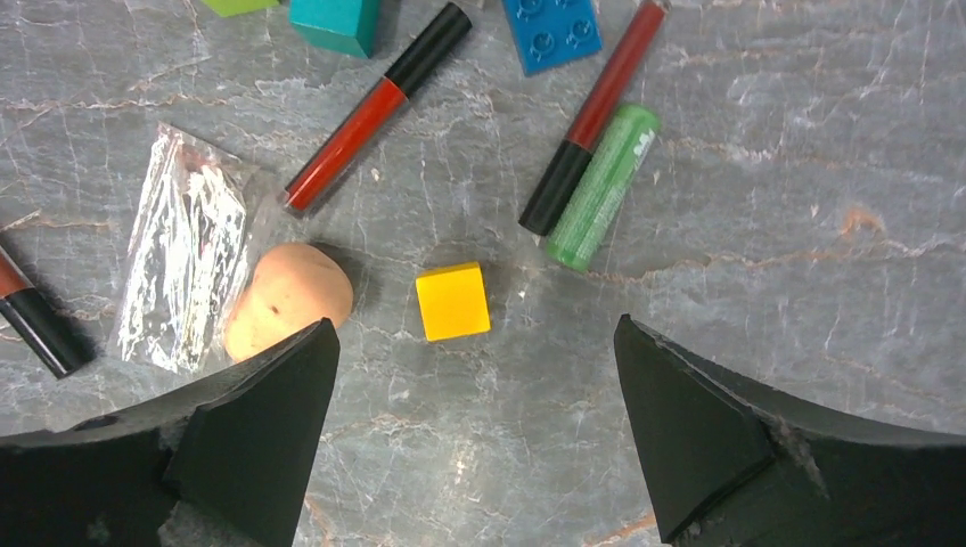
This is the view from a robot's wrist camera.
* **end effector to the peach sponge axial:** 0.8 inches
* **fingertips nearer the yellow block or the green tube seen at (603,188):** the yellow block
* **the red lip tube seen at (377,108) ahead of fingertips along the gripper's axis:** 3.5 inches
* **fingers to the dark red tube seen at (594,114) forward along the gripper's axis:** 3.6 inches
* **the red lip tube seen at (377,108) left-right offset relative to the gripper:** left 1.5 inches
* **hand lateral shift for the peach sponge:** left 2.6 inches
